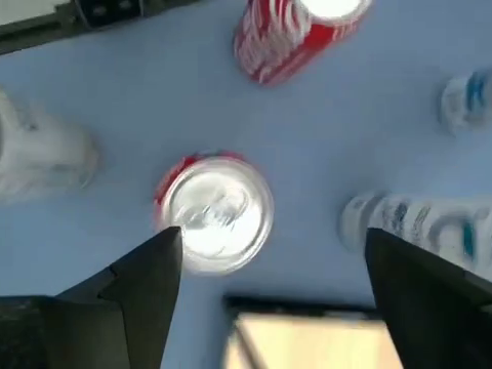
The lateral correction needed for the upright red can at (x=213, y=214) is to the left.
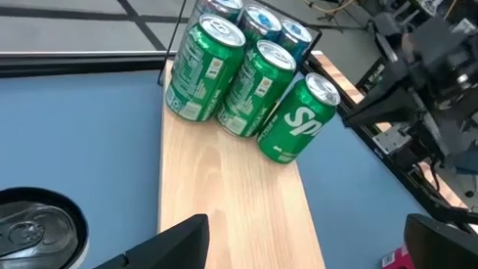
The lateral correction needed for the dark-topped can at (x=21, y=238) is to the left.
